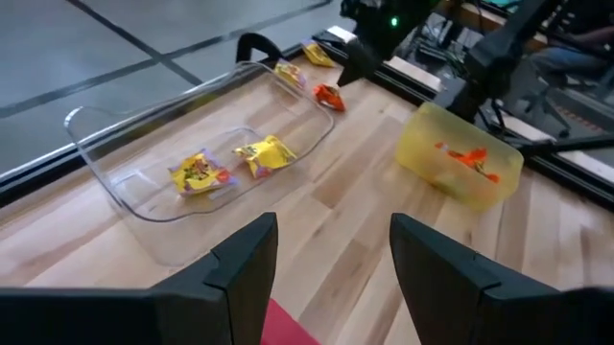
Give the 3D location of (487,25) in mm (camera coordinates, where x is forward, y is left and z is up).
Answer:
(1389, -808, 677)

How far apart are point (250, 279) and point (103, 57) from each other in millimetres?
2394

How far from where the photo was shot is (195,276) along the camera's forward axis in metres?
0.06

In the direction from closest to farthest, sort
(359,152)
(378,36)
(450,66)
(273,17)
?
(378,36)
(359,152)
(450,66)
(273,17)

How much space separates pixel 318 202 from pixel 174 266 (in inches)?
7.81

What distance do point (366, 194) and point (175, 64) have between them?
2.03 metres

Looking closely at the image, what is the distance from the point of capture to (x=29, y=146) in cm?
138.4

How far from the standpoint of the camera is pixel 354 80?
20.69 inches

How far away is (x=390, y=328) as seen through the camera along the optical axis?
34.1cm

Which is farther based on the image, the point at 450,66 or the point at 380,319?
the point at 450,66

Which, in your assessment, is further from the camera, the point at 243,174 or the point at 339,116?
the point at 339,116

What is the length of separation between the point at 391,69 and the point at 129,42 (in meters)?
2.10

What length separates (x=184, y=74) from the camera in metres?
2.03

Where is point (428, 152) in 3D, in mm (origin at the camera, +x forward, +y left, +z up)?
(491, -189, 35)

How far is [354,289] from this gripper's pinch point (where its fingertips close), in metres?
0.28

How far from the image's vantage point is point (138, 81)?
1868mm

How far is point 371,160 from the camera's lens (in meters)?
0.53

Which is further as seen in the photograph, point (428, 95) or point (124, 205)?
point (428, 95)

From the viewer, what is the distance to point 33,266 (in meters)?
0.30

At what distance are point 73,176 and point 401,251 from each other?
41.8 centimetres

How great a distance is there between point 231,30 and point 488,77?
2.48 meters

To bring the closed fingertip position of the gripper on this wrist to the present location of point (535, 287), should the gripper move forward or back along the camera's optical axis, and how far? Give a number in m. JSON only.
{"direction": "back", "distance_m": 0.049}

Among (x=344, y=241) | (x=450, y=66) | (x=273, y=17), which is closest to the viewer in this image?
(x=344, y=241)

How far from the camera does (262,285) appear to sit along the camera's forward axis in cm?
8.3

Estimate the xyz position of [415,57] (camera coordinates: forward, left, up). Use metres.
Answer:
(2.602, -0.900, 0.987)

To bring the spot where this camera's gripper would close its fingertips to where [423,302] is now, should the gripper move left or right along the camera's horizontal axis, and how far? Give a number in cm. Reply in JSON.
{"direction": "right", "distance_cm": 2.0}

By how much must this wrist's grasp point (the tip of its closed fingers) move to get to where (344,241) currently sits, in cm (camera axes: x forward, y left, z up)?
(29.4, -3.7, -6.6)
